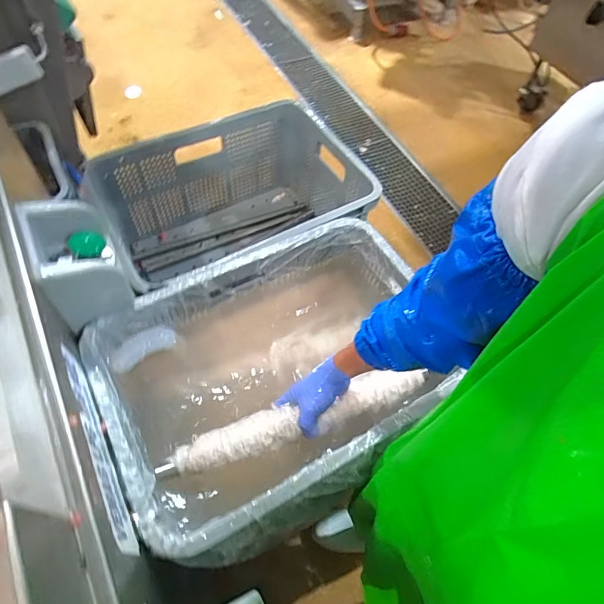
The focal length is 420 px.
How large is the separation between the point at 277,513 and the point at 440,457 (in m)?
0.264

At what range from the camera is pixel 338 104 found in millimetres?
2390

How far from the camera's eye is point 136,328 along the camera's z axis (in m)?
0.693

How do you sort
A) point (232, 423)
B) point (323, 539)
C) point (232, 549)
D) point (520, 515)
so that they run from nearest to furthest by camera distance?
point (520, 515) < point (232, 549) < point (232, 423) < point (323, 539)

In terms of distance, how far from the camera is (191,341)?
29.79 inches

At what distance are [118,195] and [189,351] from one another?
0.425m

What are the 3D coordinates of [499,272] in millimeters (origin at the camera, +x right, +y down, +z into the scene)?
(145, -22, 311)

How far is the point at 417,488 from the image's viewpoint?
0.427 meters

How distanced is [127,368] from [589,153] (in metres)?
0.673

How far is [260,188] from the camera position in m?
1.148

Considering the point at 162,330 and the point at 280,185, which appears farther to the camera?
the point at 280,185

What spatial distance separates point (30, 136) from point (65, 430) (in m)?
1.281

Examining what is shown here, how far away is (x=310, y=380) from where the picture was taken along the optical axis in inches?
25.66

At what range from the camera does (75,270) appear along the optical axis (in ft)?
1.846

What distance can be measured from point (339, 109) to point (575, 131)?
7.799 feet

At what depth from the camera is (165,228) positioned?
107.3cm

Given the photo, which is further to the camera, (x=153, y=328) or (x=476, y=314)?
(x=153, y=328)

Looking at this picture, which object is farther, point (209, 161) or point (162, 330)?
point (209, 161)

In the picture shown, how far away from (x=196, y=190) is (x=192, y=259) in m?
0.171

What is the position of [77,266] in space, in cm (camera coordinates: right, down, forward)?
(-30.1, -4.7, 56.6)

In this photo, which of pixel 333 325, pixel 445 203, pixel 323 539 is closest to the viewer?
pixel 333 325

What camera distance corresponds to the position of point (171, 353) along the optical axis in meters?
0.733

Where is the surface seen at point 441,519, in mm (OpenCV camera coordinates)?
(124, 193, 375)
